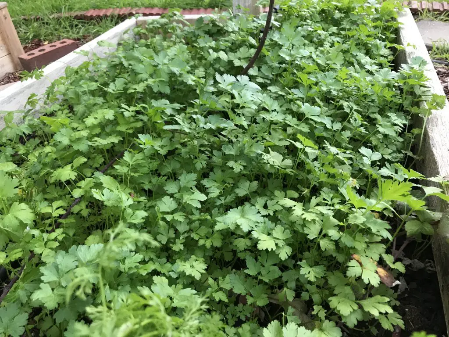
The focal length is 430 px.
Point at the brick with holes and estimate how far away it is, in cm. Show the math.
Location: (47, 54)
Opposite edges: (21, 63), (76, 42)
Apparent size = sqrt((76 - 21)**2 + (63 - 42)**2) = 59 px
Actual size ~ 18.4 cm
Depth = focal length * actual size / apparent size = 430 * 18.4 / 59 = 134.1 cm
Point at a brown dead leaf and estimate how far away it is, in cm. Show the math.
Location: (379, 272)
Opposite edges: (353, 254), (398, 284)
Apparent size = sqrt((398 - 353)**2 + (284 - 254)**2) = 54 px
Actual size ~ 8.6 cm
Depth = focal length * actual size / apparent size = 430 * 8.6 / 54 = 68.5 cm
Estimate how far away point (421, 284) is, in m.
0.743
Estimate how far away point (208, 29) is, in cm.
112.3
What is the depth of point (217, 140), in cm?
82.4
